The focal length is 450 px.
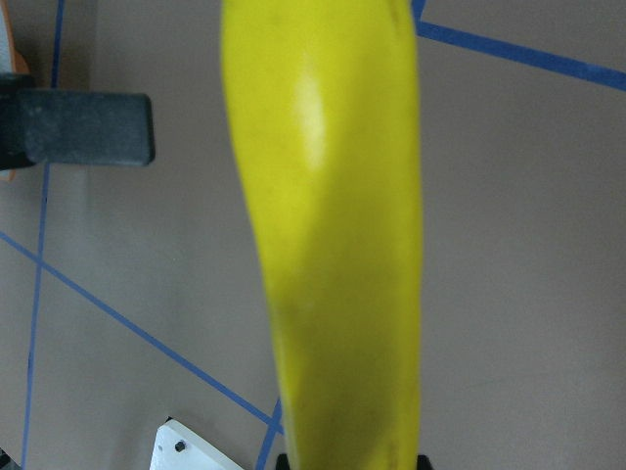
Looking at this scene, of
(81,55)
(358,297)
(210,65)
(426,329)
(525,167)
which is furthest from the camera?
(81,55)

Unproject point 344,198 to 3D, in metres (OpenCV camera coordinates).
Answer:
(0.009, -0.010, 0.122)

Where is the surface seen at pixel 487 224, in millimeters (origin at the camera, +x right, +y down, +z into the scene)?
(130, -6, 336)

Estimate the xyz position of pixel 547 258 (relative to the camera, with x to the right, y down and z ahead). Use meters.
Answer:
(0.167, 0.018, 0.322)

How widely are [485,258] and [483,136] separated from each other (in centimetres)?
9.0

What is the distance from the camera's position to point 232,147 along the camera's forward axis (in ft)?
1.42

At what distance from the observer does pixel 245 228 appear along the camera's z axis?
44.3 cm

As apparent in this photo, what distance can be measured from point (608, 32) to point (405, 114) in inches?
9.22

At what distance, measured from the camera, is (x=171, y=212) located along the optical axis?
486 mm

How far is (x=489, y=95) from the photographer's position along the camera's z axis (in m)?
0.32

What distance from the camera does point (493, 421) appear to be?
14.31 inches

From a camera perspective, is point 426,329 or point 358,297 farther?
point 426,329

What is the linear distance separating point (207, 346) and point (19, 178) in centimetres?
36.1

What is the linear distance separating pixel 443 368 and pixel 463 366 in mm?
16

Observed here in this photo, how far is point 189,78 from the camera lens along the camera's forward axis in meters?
0.44

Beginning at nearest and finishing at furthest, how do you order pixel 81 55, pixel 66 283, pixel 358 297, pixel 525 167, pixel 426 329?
pixel 358 297, pixel 525 167, pixel 426 329, pixel 81 55, pixel 66 283

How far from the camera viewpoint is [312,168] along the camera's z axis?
0.12 meters

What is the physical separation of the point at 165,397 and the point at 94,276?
17.6 centimetres

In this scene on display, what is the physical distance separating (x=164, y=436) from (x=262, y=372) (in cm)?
17.9

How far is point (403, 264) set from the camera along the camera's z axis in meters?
0.13

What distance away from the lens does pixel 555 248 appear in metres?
0.32

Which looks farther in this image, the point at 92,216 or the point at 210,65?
the point at 92,216

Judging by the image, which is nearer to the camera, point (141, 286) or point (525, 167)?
point (525, 167)
